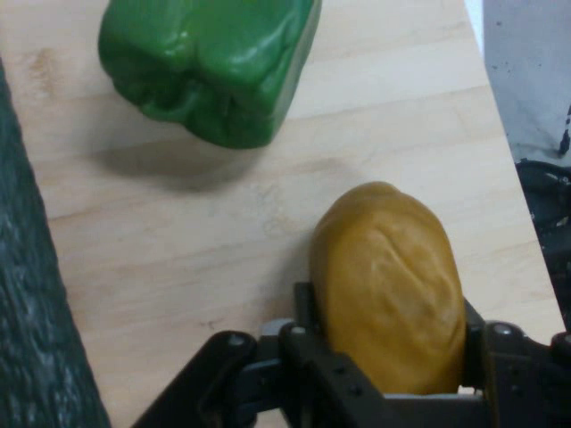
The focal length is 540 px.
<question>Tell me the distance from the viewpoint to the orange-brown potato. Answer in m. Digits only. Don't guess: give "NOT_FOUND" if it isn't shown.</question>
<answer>0.147</answer>
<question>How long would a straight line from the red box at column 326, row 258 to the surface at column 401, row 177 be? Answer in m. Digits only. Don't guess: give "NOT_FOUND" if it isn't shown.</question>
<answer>NOT_FOUND</answer>
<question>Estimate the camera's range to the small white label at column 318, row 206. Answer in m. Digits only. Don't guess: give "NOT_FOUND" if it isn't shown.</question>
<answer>NOT_FOUND</answer>
